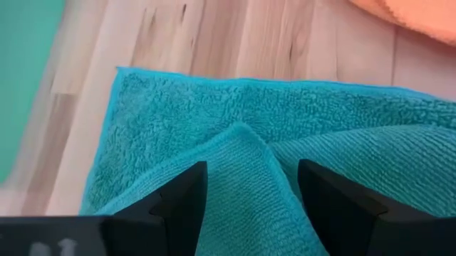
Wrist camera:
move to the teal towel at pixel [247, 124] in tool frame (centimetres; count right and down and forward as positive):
(0.0, -1.3, 3.0)
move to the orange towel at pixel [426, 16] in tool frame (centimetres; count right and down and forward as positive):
(8.7, -7.0, 2.9)
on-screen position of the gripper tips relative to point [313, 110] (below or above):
below
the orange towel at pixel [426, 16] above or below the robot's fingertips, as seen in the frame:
above
